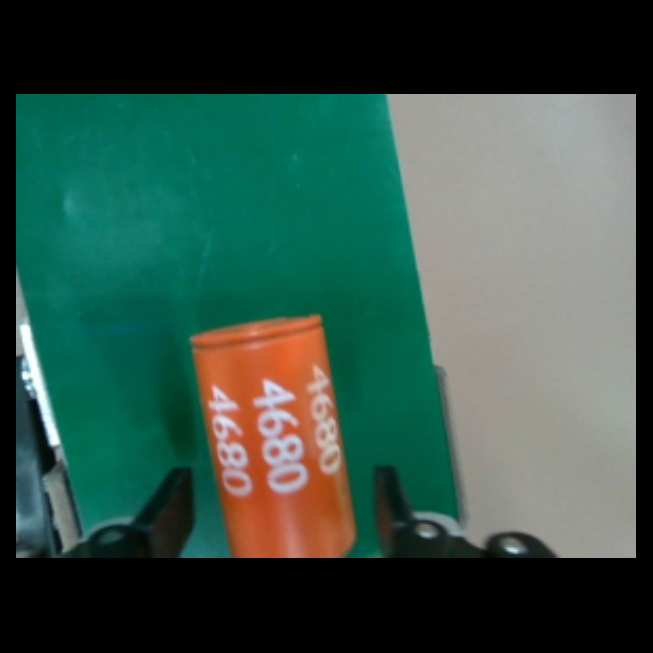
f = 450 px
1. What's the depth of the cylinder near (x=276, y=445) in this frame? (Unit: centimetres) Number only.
13.6
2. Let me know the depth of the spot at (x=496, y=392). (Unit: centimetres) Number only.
29.5
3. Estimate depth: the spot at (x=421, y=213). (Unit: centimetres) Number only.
27.4
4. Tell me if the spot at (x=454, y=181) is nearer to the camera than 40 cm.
yes
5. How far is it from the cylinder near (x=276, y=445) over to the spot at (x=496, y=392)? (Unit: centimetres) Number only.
20.2
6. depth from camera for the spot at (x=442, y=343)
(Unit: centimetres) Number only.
28.2
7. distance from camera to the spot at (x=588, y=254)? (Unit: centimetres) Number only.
31.2
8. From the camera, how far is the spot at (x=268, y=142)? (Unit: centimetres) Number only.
17.2
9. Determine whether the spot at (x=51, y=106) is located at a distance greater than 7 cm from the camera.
yes
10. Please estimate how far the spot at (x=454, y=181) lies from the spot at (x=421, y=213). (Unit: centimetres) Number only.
3.1
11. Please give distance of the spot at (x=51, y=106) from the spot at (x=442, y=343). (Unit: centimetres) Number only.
22.9
